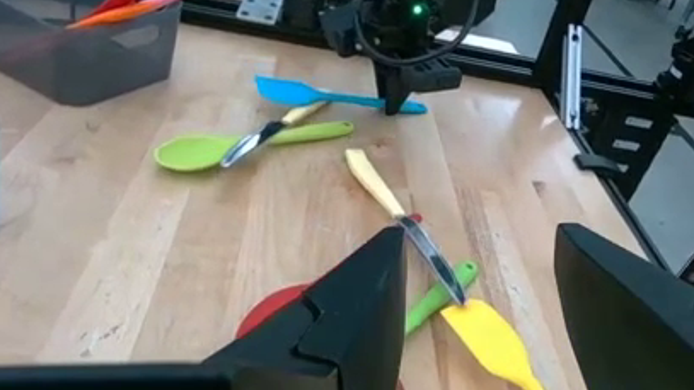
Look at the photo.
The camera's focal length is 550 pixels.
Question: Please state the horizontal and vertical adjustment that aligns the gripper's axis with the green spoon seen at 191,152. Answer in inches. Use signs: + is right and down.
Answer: (-8.3, +4.3)

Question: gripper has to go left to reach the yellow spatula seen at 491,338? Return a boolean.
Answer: false

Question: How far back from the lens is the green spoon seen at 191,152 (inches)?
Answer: 18.6

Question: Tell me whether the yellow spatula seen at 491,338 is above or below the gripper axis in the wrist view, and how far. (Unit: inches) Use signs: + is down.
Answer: +7.5

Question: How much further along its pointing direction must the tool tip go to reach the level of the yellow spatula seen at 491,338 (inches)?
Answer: 8.2

